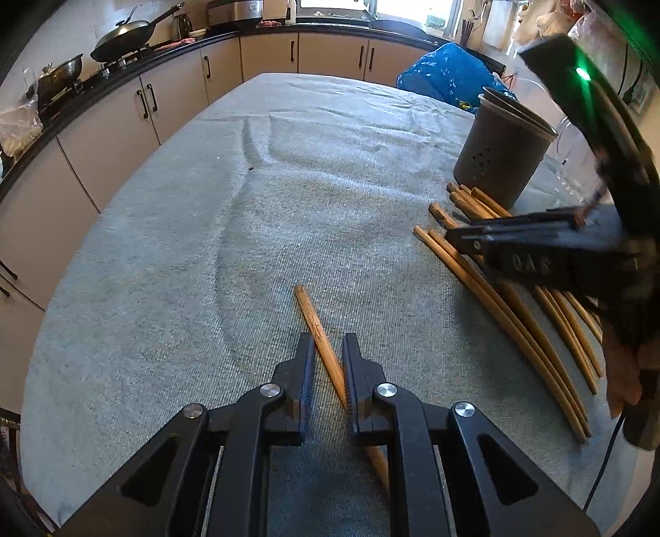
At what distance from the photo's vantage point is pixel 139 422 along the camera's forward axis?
9.3 centimetres

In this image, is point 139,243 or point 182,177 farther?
point 182,177

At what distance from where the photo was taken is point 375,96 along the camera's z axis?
32.3 centimetres

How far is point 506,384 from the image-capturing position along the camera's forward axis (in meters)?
0.12

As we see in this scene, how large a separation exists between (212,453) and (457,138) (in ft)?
1.28

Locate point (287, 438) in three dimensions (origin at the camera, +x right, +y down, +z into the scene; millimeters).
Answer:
(-13, 51, 67)

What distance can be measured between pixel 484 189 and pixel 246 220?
20.9 cm

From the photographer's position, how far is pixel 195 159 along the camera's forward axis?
0.20m

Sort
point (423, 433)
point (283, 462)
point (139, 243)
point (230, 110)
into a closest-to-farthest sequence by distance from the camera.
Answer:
point (423, 433)
point (283, 462)
point (139, 243)
point (230, 110)

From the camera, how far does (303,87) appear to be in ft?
1.05

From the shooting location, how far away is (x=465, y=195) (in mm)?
198

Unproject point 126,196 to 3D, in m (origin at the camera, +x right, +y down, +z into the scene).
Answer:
(-0.194, -0.076, 0.177)

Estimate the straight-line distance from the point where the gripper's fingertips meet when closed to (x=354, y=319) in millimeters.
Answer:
20

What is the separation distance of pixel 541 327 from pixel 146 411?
0.899 feet

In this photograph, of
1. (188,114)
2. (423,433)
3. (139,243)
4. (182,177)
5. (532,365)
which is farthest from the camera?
(188,114)

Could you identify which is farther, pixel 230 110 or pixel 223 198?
pixel 230 110

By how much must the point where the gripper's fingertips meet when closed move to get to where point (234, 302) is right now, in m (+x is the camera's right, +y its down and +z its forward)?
(-0.054, -0.019, 0.007)

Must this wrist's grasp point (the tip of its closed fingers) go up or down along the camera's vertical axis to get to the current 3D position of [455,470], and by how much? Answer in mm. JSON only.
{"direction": "down", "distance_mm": 23}

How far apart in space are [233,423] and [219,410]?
0.038 feet

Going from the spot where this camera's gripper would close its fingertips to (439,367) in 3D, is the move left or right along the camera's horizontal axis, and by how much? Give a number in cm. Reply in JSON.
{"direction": "right", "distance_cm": 6.3}

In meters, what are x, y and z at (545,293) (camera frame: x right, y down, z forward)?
(0.179, 0.015, 0.153)

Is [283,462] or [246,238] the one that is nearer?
[283,462]

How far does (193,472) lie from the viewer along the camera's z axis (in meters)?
0.05

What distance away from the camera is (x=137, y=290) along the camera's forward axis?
0.437 feet

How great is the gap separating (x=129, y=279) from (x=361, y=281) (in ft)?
0.52

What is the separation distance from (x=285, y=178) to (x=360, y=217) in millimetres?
71

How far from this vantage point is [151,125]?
26.89 inches
